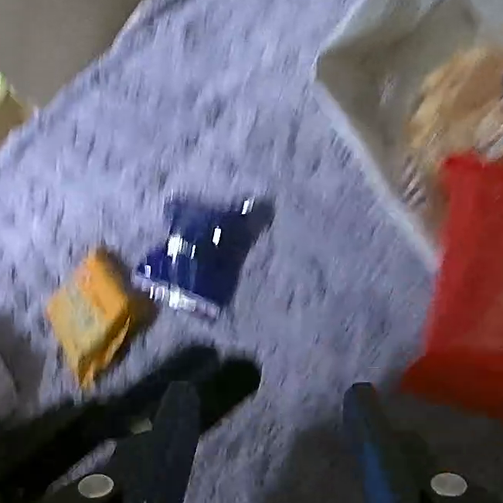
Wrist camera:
After rotating the image 360 degrees, does the orange snack packet located at [95, 314] appear to the left of the dark blue packet located at [204, 245]? yes
After the wrist spins the camera 180 degrees about its viewing axis, where does the white box located at [358, 109] appear, left or right? left
Which way would a fan aimed from the orange snack packet located at [95, 314] at the dark blue packet located at [204, 245] push the air, right or left as seen by the camera? right
If the white box located at [358, 109] were shoved to the right across the picture, would it head toward the edge or the middle? the edge
